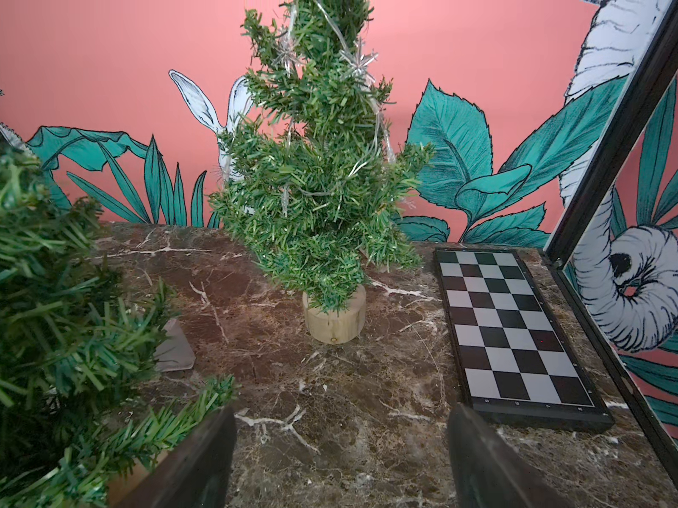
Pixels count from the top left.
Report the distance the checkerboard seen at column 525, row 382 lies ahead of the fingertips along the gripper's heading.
177 millimetres

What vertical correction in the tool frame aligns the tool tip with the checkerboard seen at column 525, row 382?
down: 178 millimetres

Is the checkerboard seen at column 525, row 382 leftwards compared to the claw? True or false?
false

